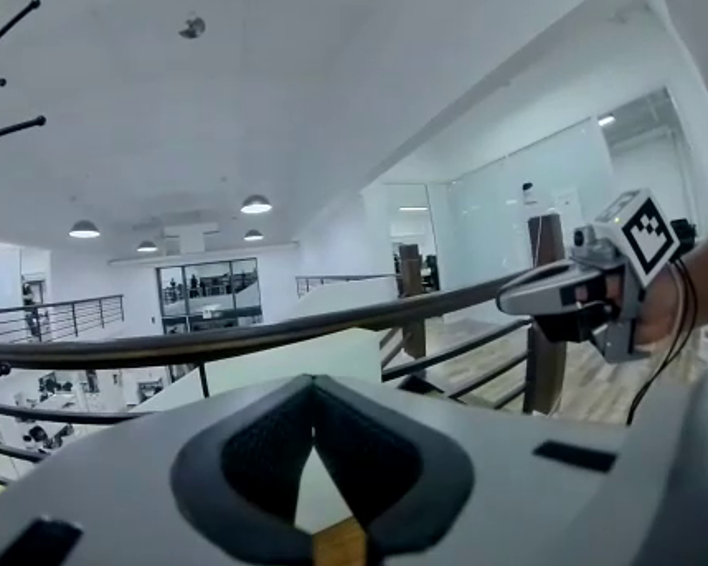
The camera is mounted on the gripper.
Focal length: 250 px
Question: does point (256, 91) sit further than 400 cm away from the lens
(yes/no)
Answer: No.

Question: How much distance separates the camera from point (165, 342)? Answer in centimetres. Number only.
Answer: 52.1

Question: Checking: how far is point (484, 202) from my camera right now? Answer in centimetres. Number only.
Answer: 365.4

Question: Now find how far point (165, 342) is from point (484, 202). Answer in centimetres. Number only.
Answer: 424.6

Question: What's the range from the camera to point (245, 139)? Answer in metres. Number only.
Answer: 3.414

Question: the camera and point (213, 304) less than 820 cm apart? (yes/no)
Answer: Yes.

